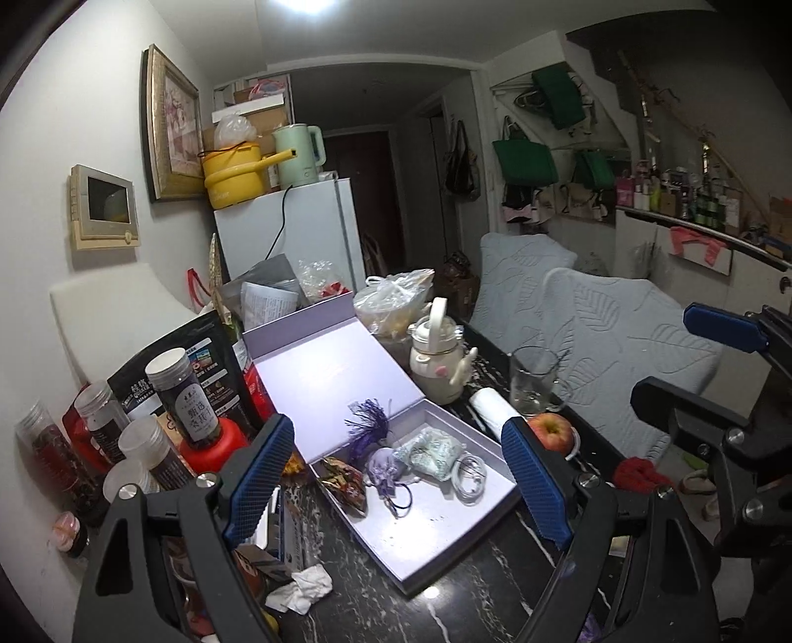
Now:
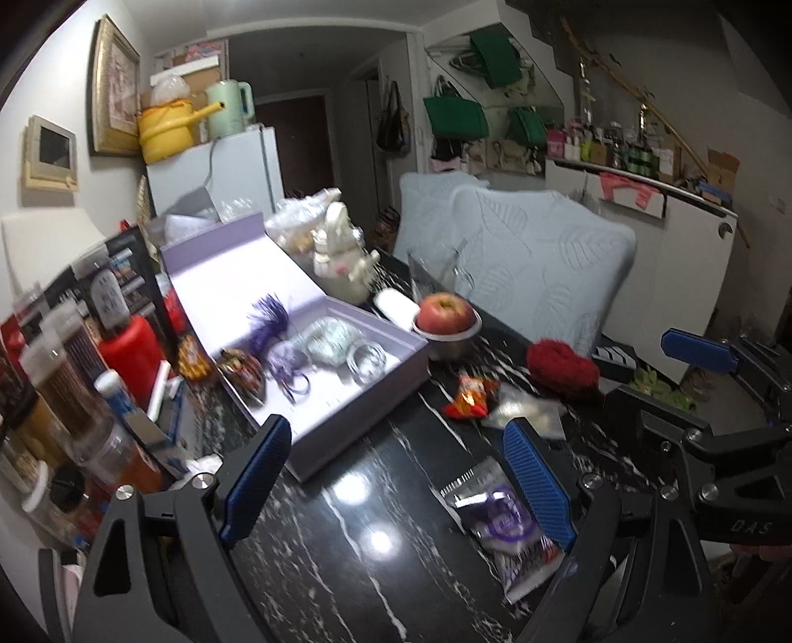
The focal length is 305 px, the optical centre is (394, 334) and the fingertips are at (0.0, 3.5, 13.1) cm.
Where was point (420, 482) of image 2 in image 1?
[513, 597]
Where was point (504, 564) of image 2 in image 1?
out of view
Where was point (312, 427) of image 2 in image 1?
[428, 560]
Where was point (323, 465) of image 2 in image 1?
[428, 580]
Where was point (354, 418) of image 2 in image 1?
[462, 544]
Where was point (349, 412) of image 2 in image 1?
[460, 542]
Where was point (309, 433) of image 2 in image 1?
[425, 565]
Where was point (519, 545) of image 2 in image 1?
out of view
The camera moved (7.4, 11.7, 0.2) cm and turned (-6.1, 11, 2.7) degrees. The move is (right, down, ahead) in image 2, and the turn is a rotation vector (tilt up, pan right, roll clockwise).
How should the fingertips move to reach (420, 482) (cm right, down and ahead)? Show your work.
In image 1: (513, 597)
Lens distortion: too large to triangulate
Estimated depth: about 27.6 cm
Right of the camera: about 2.6 cm
Down from the camera: about 14.7 cm
Offset = (right, down, depth) - fingertips = (2.6, 14.7, 27.6) - (0.0, 3.5, 13.1) = (2.6, 11.2, 14.5) cm
Is that point where the fingertips would close? no
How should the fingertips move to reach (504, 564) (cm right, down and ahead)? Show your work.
In image 1: out of view, so can't triangulate
Estimated depth: about 18.0 cm
Right of the camera: about 8.8 cm
Down from the camera: about 18.4 cm
Offset = (right, down, depth) - fingertips = (8.8, 18.4, 18.0) - (0.0, 3.5, 13.1) = (8.8, 14.9, 4.9) cm
Is that point where the fingertips would close? no
